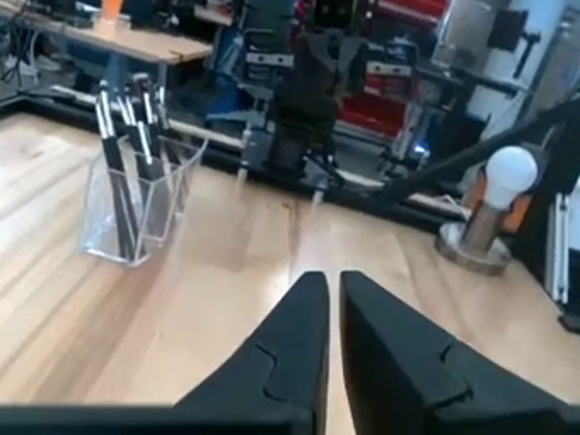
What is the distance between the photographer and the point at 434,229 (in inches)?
30.49

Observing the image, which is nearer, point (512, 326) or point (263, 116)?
point (512, 326)

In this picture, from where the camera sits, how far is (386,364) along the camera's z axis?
2.88 inches

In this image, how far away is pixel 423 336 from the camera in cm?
7.6

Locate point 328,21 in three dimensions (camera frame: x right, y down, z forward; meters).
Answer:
(0.040, -0.205, 0.574)

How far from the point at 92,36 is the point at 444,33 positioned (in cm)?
280.3

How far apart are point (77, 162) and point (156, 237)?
18.8 cm

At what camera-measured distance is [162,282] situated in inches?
17.85

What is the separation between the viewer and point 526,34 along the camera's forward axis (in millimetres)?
3808

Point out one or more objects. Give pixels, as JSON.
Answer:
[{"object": "clear tray", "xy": [176, 186]}]

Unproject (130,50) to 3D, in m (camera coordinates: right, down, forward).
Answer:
(-0.548, -0.575, 1.880)

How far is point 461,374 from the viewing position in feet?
0.216

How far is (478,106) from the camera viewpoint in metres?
3.747

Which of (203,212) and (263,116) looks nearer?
(203,212)

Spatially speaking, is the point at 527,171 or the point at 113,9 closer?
the point at 527,171

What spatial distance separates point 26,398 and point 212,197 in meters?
0.376

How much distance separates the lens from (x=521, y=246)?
0.778 meters

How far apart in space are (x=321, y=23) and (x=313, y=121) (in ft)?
0.574
